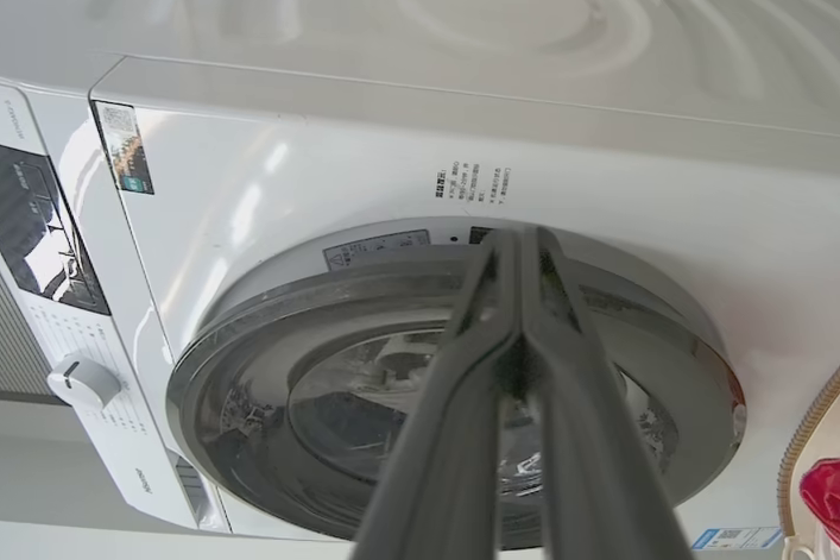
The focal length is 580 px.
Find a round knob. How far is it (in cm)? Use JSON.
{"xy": [82, 383], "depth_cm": 48.7}
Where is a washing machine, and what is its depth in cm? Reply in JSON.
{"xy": [278, 94], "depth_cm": 37.1}
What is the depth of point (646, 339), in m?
0.41
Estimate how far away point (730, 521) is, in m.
0.71
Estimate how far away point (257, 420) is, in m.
0.51
